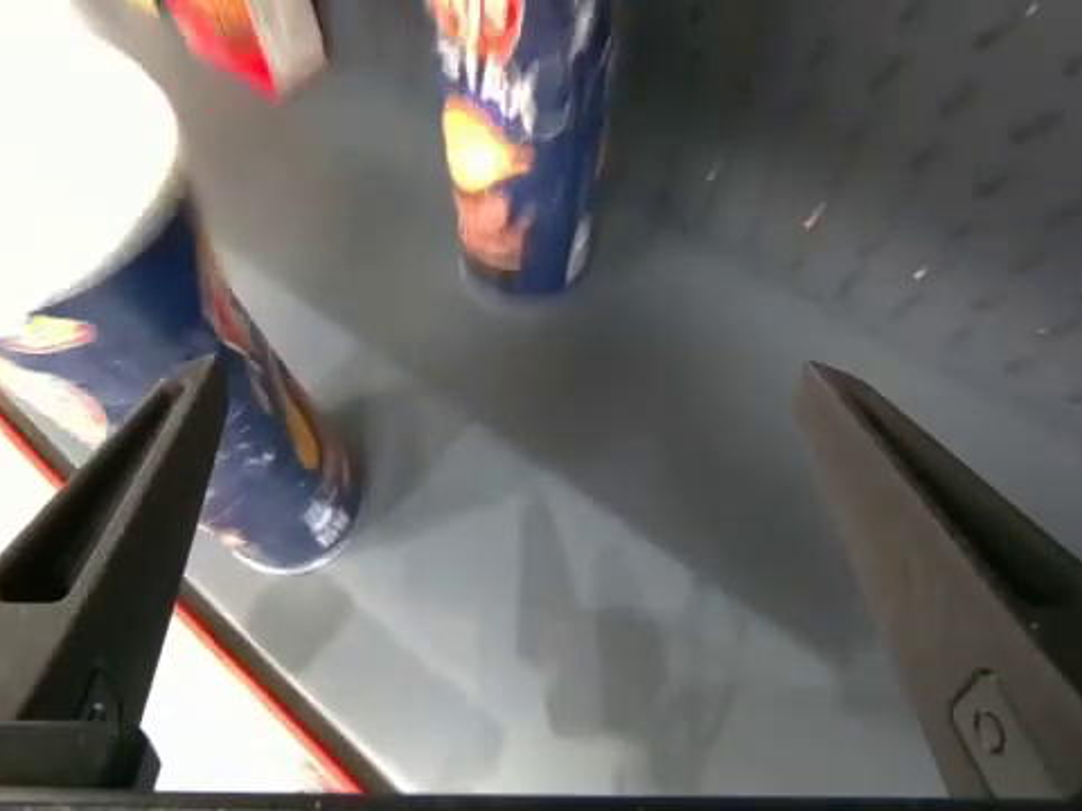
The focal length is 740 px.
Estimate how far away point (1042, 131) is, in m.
0.252
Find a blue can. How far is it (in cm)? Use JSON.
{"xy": [524, 48], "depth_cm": 24.6}
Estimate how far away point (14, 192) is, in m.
0.151
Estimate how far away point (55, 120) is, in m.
0.161
